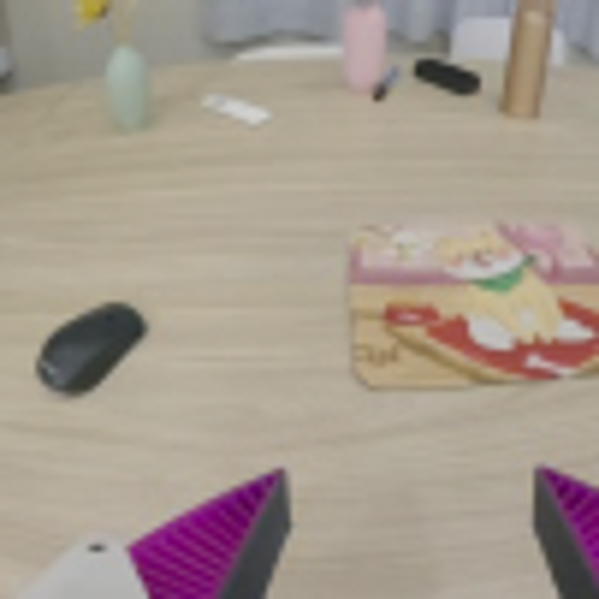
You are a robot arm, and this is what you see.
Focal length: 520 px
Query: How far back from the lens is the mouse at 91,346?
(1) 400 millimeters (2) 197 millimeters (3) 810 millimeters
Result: (1) 400 millimeters
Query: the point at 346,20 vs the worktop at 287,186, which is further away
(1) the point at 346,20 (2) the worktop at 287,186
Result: (1) the point at 346,20
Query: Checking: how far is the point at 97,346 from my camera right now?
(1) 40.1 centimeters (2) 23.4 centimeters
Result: (1) 40.1 centimeters
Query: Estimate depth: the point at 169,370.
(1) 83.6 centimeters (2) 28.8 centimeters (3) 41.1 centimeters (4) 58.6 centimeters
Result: (3) 41.1 centimeters
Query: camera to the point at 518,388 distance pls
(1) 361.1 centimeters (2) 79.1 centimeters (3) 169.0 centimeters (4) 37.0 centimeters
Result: (4) 37.0 centimeters
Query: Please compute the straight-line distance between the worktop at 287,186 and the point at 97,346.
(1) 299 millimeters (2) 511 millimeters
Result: (1) 299 millimeters
